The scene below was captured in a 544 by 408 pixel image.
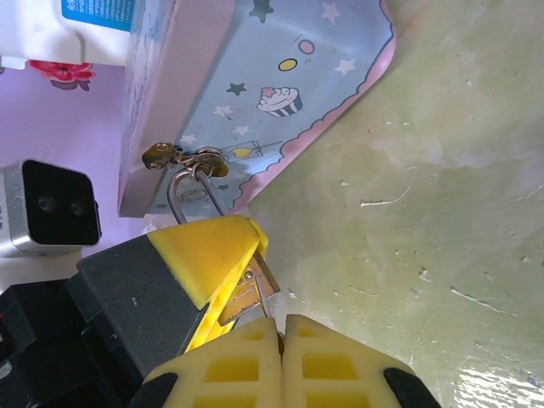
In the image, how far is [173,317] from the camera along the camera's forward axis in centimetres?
11.6

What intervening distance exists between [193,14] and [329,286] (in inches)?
4.95

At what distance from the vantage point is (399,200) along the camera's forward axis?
0.125 meters

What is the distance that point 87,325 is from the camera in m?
0.131

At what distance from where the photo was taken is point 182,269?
0.118 metres

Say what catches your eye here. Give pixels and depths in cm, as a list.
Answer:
- brass padlock [242, 299]: 13.9 cm
- thin silvery key [263, 293]: 13.7 cm

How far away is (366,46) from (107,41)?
26.9 centimetres

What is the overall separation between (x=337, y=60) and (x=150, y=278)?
0.101 m

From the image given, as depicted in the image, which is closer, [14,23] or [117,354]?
[117,354]

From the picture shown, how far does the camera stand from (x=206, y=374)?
66 millimetres

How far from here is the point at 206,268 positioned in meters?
0.121

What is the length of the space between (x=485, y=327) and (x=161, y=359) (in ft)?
0.347

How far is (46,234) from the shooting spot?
0.148 m

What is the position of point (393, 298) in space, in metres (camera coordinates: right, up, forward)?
(0.046, -0.036, 0.127)

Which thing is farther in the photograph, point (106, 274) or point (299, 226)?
point (299, 226)

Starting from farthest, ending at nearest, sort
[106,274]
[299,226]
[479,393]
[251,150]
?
[299,226] > [251,150] > [106,274] > [479,393]

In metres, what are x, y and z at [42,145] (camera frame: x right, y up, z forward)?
(-0.475, 0.120, 0.670)

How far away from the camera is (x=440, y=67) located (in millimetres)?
110
